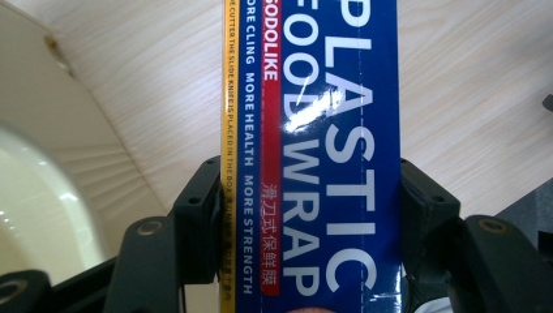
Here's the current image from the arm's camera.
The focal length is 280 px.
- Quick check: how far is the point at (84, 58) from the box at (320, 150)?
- 11.2 inches
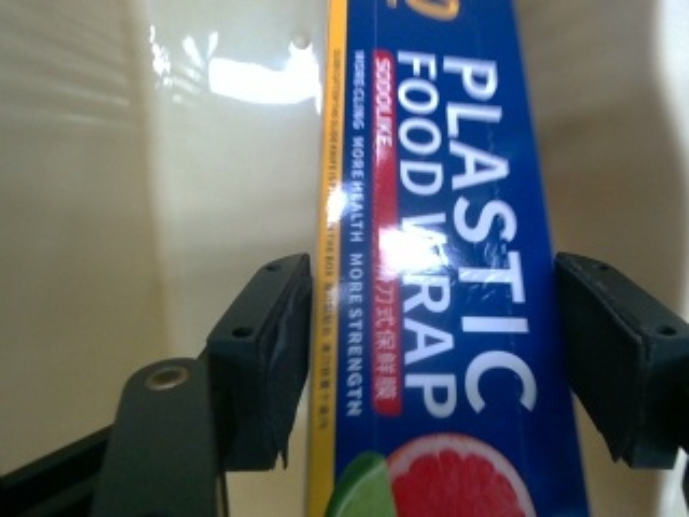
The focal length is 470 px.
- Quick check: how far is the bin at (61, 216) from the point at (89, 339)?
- 1.6 inches
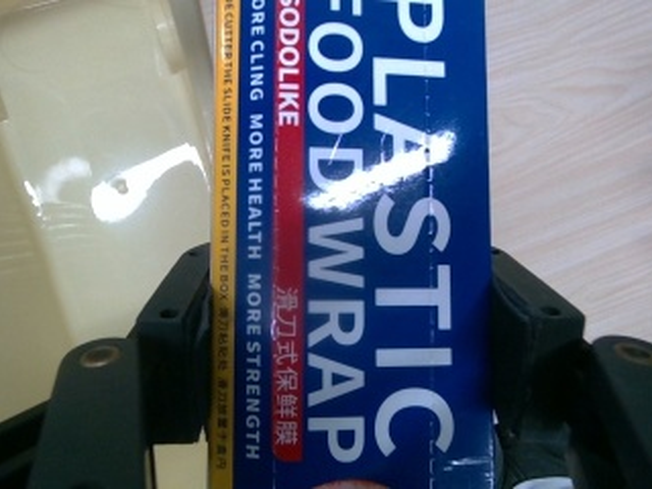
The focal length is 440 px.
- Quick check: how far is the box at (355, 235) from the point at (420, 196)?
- 0.6 inches
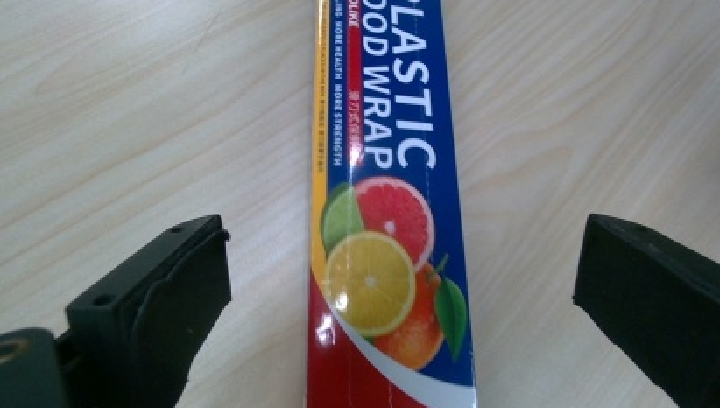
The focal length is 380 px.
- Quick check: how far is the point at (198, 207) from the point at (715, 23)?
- 13.9 inches
